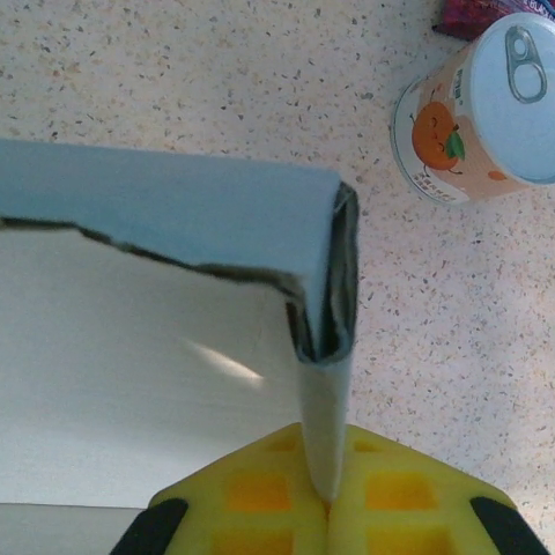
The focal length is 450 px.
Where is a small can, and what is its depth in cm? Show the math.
Pixel: (500, 121)
Edge pixels: (451, 57), (545, 184)
Apparent size = sqrt((545 - 451)**2 + (184 - 57)**2) = 158 px
Actual size ~ 7.0 cm
Distance = focal length * actual size / apparent size = 450 * 7.0 / 158 = 19.9 cm
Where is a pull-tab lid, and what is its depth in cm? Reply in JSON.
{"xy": [533, 98], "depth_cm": 19.9}
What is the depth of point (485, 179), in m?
0.206
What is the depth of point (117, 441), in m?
0.169
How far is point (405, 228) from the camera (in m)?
0.243
